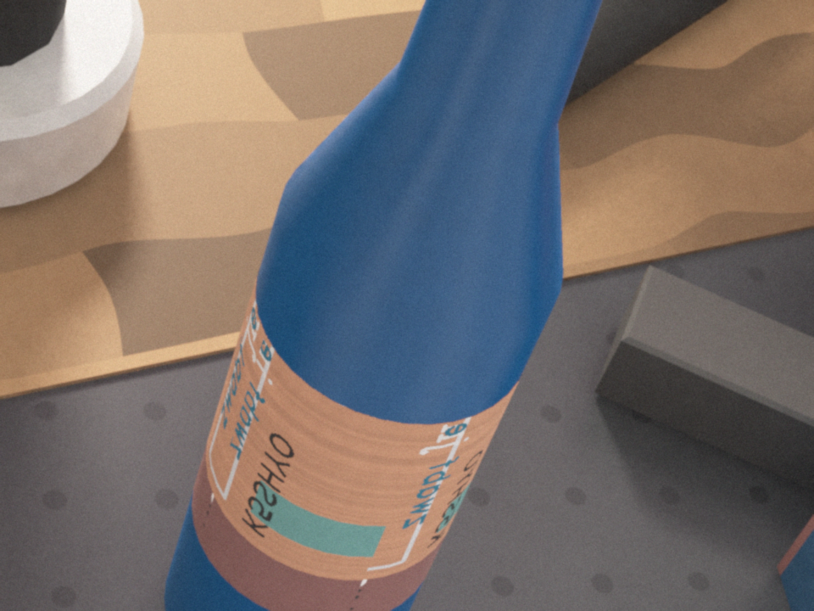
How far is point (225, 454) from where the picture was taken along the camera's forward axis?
417mm

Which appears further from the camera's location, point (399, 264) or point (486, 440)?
point (486, 440)

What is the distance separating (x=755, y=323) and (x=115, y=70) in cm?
20.2

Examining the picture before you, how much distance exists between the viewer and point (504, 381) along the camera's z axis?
15.13 inches

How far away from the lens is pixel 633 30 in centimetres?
64.6

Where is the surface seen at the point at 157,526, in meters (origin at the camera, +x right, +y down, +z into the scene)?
(-0.065, 0.057, 0.489)

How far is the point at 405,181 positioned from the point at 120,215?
22.3 centimetres

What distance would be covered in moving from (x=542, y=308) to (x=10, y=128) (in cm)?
20.6

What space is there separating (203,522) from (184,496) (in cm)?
6.2

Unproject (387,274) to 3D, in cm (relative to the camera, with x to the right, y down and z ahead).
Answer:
(-0.4, -0.6, 35.8)

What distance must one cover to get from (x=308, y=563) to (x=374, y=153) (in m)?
0.107

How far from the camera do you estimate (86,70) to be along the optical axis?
0.543 meters

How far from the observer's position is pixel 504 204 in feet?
1.157

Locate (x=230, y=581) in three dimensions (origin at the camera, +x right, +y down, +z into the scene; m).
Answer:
(-0.041, 0.063, 0.434)

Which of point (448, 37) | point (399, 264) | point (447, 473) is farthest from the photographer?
point (447, 473)

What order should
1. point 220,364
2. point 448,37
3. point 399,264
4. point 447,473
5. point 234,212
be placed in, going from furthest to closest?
point 234,212
point 220,364
point 447,473
point 399,264
point 448,37

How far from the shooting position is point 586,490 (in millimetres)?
535

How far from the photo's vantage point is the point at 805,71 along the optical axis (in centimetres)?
69.5

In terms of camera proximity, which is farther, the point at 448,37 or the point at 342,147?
the point at 342,147

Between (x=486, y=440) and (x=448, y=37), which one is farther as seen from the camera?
(x=486, y=440)

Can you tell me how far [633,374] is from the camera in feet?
1.803

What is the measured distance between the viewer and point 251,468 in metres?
0.408

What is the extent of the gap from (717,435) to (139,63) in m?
0.217
